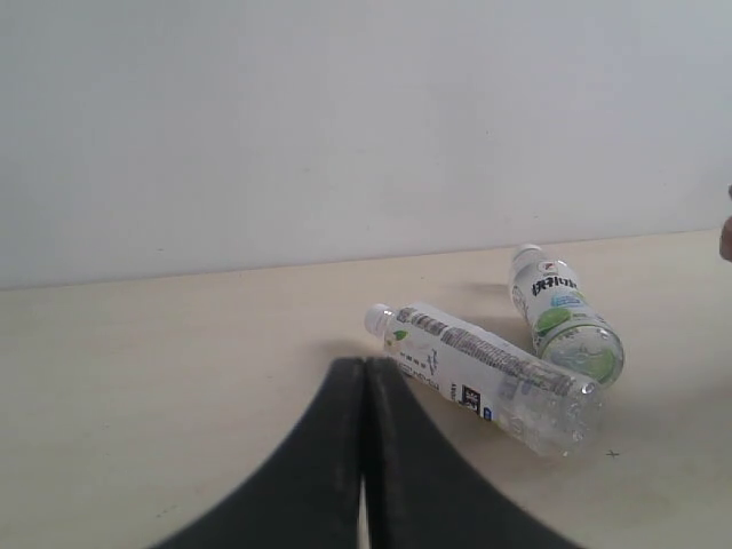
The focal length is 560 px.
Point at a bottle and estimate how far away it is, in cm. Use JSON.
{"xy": [547, 405], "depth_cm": 36.3}
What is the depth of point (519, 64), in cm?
67.3
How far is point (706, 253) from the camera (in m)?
0.760
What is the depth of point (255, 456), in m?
0.398
